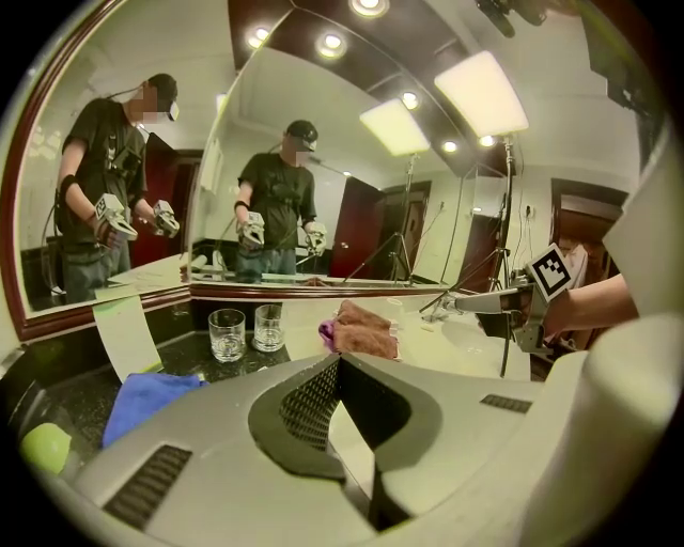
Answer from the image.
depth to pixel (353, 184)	188.6 cm
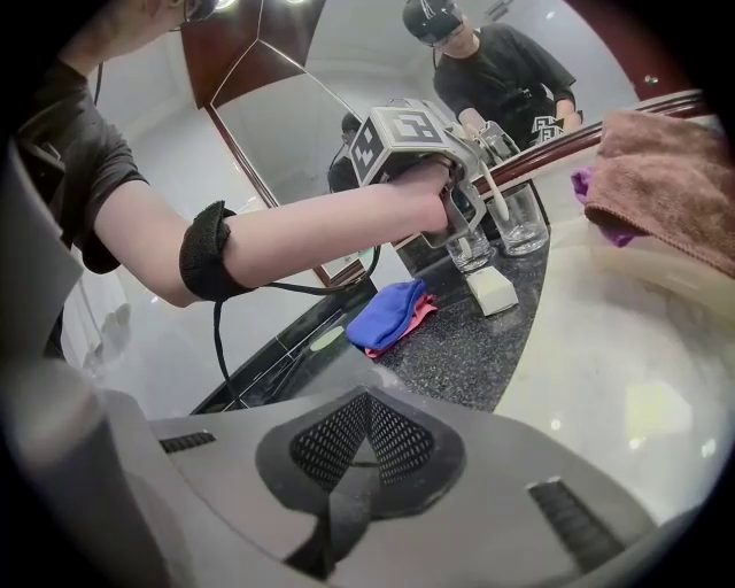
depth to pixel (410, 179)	15.1 cm
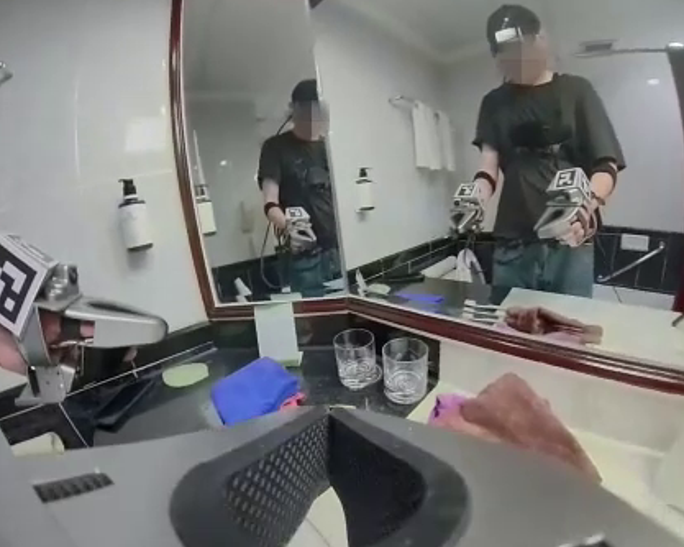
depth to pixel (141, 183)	47.4 cm
